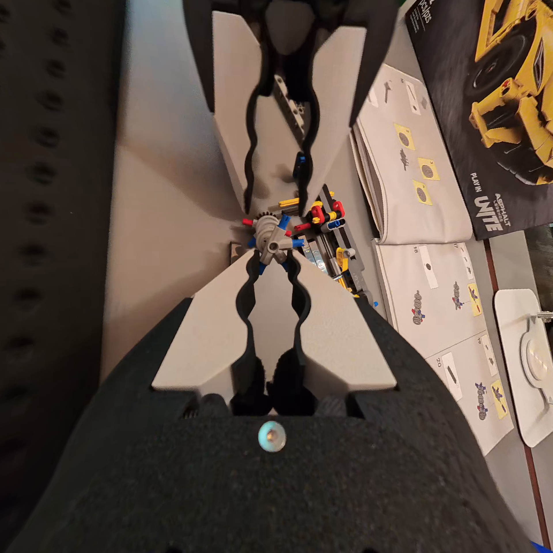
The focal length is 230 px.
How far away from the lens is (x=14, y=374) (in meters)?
0.103

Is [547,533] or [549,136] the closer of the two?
[549,136]

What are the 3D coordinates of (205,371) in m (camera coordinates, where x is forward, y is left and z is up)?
(0.067, 0.020, -0.027)

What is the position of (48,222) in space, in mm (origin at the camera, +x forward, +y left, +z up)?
(117, 115, 27)

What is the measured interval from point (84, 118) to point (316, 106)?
0.133 m

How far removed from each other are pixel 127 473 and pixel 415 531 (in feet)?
0.170

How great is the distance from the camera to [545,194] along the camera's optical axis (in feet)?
0.967

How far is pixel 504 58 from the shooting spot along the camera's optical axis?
0.971 ft

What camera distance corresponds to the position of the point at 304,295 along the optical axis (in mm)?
98

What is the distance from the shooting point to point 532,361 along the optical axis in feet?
1.178

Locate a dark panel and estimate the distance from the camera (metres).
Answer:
(45, 179), 0.120 metres

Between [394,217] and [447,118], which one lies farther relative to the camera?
[447,118]

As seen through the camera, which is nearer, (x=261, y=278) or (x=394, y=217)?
(x=261, y=278)

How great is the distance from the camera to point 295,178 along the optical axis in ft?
0.721

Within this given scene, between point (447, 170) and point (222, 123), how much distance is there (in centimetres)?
35.5

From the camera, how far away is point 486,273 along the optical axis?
1.198 feet

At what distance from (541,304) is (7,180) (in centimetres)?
326.9

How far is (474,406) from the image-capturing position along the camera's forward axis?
0.933 feet
